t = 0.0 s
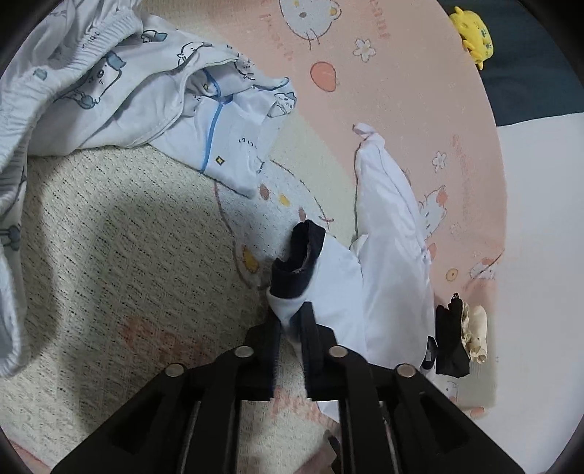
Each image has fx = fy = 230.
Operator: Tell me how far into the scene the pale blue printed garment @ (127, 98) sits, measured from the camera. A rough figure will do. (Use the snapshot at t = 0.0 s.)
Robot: Approximately 7 centimeters
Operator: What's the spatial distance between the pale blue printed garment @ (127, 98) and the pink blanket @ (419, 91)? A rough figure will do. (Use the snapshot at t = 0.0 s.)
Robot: Approximately 53 centimeters
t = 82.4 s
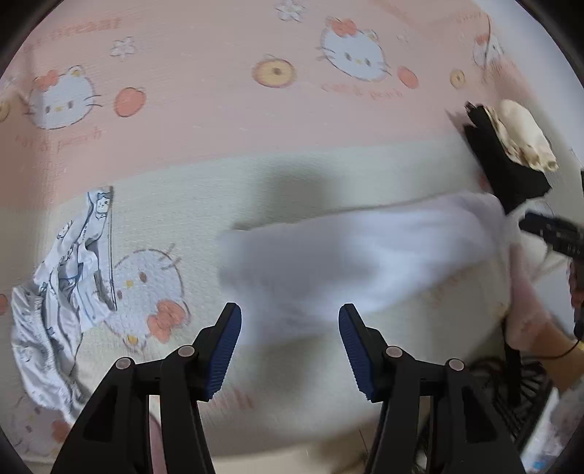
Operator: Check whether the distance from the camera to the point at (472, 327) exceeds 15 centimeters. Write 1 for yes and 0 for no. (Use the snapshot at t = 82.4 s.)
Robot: 1
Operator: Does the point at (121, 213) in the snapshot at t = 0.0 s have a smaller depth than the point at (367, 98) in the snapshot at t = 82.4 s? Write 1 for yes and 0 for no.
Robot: 1
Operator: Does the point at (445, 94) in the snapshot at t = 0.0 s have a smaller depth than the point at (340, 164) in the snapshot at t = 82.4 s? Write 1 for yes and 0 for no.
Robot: 0
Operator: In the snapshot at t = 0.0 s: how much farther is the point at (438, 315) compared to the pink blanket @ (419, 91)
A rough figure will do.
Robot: Approximately 22 centimeters
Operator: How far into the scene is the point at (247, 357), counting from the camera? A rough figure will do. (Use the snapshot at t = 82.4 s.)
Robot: Approximately 20 centimeters
